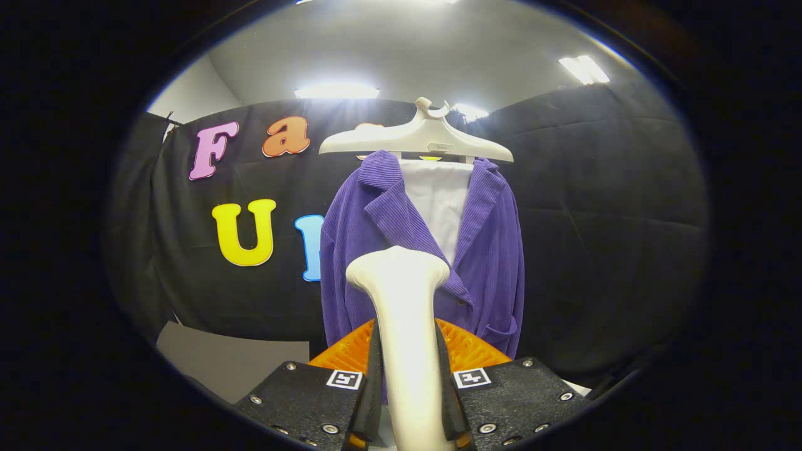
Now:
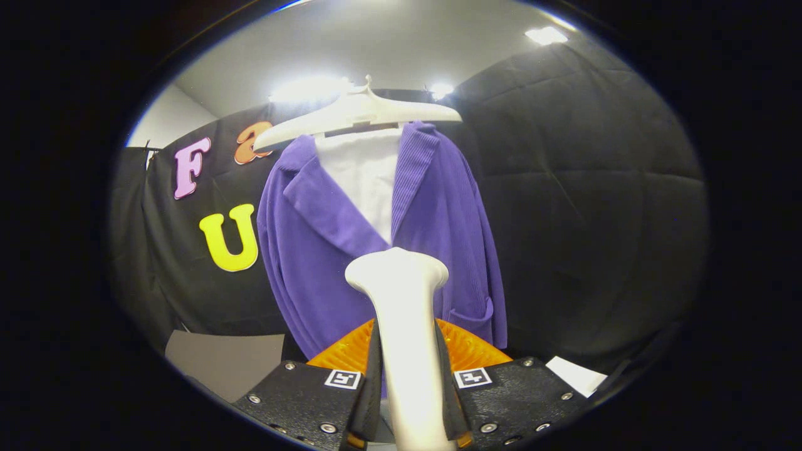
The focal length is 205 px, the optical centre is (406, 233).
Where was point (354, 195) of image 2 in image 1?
[427, 220]
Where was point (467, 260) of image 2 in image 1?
[505, 285]
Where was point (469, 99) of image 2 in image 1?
[501, 130]
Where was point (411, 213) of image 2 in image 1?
[474, 244]
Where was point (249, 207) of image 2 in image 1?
[272, 202]
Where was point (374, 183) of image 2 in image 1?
[446, 212]
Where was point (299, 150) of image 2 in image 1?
[383, 168]
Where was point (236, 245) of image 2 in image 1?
[250, 240]
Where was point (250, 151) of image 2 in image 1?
[281, 145]
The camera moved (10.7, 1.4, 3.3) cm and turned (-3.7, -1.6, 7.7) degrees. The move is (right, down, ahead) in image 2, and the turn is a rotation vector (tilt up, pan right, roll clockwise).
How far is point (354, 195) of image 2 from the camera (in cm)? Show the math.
In image 1: (427, 220)
Lens distortion: too large to triangulate
Depth by eye ≈ 27.2 cm
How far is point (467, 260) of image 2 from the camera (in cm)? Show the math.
In image 1: (505, 285)
Lens distortion: too large to triangulate
Depth by eye ≈ 29.4 cm
